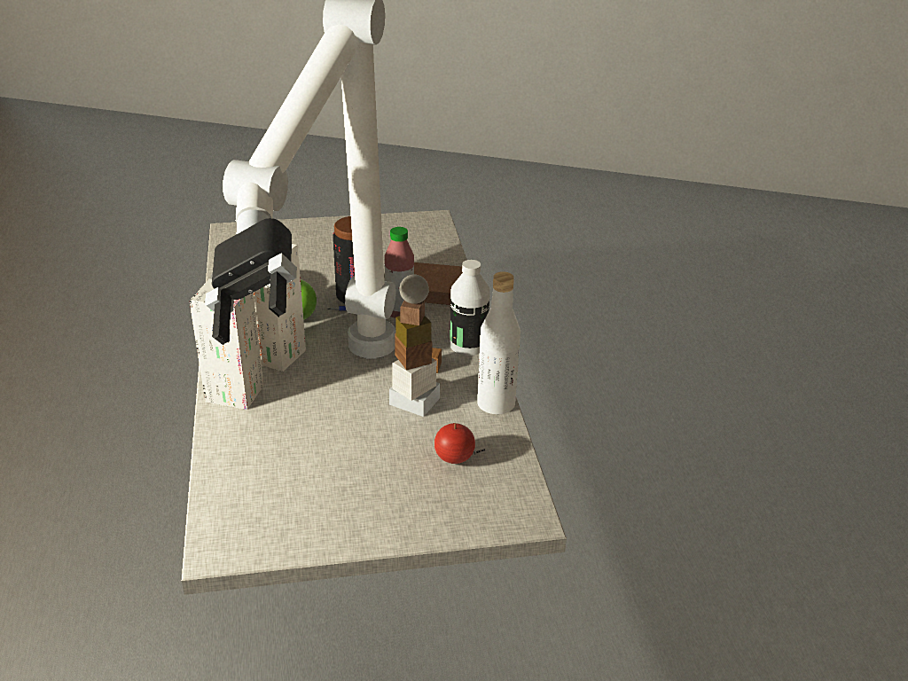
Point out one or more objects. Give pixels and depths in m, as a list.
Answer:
- ball (414, 289): 1.395 m
- bottle (499, 350): 1.445 m

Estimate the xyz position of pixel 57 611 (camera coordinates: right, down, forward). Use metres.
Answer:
(-0.820, 0.560, 2.007)

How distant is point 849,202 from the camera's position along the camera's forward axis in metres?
3.664

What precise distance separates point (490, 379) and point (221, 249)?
46.4 cm

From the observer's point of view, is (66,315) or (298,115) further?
(66,315)

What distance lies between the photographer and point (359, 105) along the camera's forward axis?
137.0cm

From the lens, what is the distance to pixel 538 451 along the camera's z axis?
2.452 meters

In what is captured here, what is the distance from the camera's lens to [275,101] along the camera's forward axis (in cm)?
404.0

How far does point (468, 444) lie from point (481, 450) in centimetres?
5.2

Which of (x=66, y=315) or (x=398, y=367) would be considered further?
(x=66, y=315)

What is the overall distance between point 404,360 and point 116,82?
325.2cm

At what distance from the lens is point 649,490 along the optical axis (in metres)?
2.343

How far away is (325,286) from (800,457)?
1.345 metres

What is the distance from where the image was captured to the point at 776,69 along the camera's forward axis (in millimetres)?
3480

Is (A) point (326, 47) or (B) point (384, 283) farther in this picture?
(B) point (384, 283)

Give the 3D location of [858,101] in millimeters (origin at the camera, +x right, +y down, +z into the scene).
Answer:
(1447, -854, 3471)

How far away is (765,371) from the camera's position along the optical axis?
9.041 ft

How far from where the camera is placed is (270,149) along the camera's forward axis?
50.96 inches
